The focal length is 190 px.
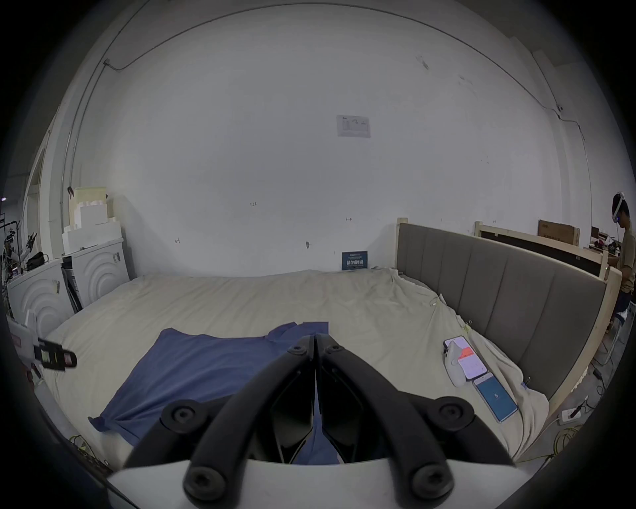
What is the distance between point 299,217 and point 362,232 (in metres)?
0.42

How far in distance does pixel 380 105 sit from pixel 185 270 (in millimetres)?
1867

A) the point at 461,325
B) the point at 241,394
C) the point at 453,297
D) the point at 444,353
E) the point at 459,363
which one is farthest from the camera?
the point at 453,297

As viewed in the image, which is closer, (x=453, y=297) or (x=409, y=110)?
(x=453, y=297)

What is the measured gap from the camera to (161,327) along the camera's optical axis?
0.53m

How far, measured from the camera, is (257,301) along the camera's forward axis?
0.81 meters

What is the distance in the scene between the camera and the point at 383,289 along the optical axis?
0.84 m

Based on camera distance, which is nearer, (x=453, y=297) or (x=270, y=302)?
(x=453, y=297)

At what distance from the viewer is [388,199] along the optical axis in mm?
1167

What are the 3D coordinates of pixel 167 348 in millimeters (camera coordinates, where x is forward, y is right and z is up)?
(434, -492, -306)

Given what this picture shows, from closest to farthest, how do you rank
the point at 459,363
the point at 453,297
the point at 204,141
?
the point at 459,363
the point at 453,297
the point at 204,141

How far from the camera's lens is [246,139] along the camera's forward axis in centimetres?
102.2

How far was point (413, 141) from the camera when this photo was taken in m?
1.07

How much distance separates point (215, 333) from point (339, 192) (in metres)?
1.01

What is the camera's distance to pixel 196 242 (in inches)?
45.60

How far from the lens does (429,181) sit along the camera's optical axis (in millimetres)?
1142

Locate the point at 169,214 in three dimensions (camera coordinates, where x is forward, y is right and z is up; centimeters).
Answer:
(109.8, -111.0, 30.1)

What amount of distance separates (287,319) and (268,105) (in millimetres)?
1294

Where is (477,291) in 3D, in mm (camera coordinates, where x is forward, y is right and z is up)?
(457, 514, -118)

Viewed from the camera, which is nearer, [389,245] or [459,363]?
[459,363]

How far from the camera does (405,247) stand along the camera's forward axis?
3.349 ft

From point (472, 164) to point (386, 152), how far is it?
845mm

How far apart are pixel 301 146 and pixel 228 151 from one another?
1.622ft
